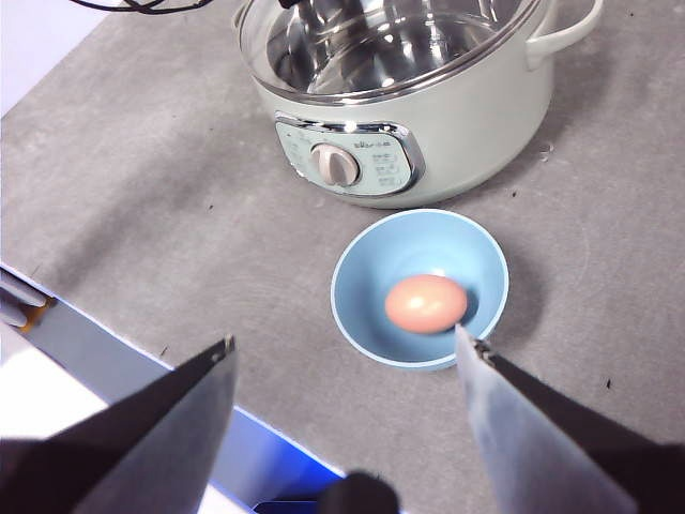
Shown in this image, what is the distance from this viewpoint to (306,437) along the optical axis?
348 mm

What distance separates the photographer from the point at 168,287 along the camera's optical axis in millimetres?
463

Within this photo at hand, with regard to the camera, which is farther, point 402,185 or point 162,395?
point 402,185

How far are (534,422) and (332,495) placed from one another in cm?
4.0

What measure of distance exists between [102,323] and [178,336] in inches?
3.58

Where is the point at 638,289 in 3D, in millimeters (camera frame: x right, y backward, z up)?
(198, -335, -24)

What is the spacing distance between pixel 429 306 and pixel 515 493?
0.23m

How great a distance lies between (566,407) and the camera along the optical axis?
93mm

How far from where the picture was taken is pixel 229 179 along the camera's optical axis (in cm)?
52.0

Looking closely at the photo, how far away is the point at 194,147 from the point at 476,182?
1.129 feet

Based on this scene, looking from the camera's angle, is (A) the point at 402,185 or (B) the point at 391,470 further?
(A) the point at 402,185

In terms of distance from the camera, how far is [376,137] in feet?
1.09

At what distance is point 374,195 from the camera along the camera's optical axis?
37.9cm

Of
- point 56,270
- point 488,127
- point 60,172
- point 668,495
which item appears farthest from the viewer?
point 60,172

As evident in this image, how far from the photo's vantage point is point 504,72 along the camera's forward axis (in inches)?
12.72

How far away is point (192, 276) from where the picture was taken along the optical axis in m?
0.46

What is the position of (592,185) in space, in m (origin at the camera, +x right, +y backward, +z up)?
(0.193, -0.388, 0.056)
